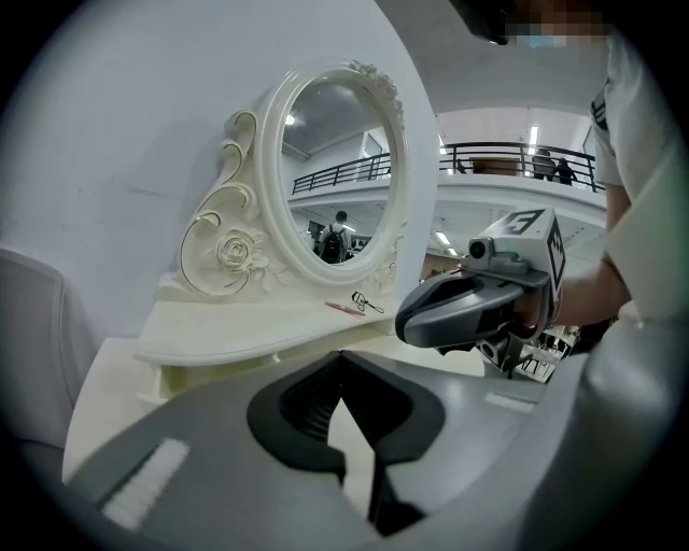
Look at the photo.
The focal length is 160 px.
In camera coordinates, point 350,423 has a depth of 0.181 m.
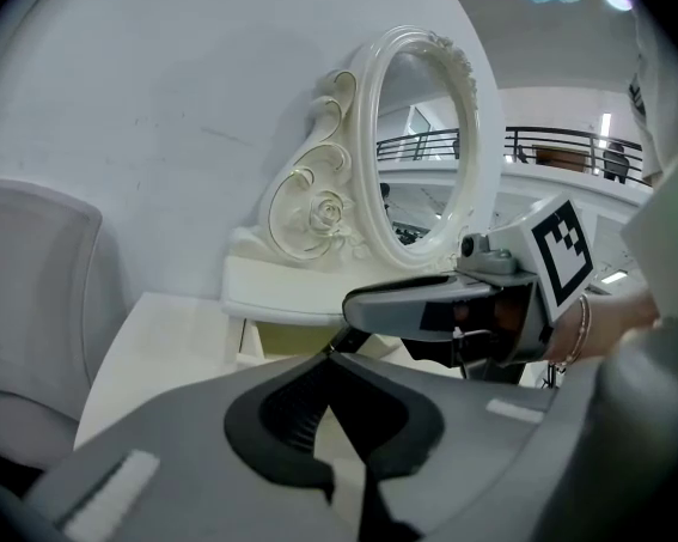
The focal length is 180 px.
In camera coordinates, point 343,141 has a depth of 0.241 m.
